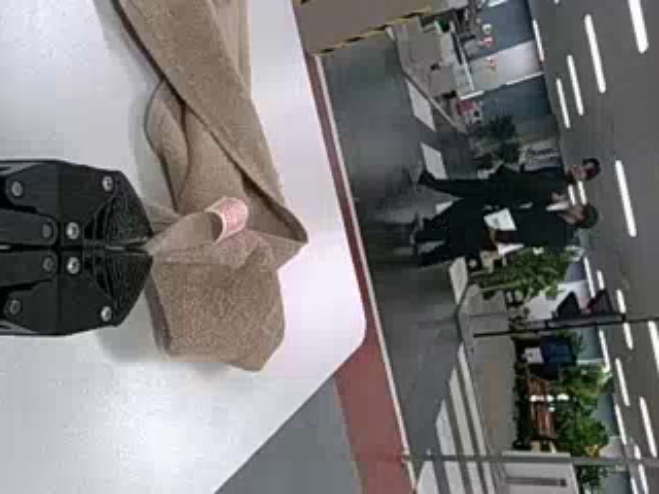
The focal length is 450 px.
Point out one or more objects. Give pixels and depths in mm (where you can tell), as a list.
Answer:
- small pale tag (231, 217)
- towel (217, 307): 287 mm

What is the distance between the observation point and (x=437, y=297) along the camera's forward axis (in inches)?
215.91

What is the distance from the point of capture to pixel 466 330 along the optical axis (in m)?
6.492

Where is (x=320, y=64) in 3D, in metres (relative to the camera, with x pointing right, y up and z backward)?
(-0.070, 1.281, -3.130)

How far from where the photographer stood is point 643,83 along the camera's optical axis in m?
5.613

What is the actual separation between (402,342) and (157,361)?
3582 millimetres

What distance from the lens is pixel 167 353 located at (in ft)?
0.903

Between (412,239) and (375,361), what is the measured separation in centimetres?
213.8

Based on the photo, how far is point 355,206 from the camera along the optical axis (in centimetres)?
327.1

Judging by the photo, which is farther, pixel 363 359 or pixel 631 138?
pixel 631 138

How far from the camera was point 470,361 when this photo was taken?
642.1cm

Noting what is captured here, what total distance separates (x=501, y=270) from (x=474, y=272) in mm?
478

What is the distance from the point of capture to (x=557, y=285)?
8319mm

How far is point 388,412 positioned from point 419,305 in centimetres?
166.5

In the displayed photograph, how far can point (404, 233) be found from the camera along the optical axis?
454.3cm

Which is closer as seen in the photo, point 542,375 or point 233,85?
point 233,85

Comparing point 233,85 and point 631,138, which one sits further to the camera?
point 631,138

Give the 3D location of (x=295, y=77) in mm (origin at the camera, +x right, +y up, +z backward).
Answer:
(-43, 209, -547)
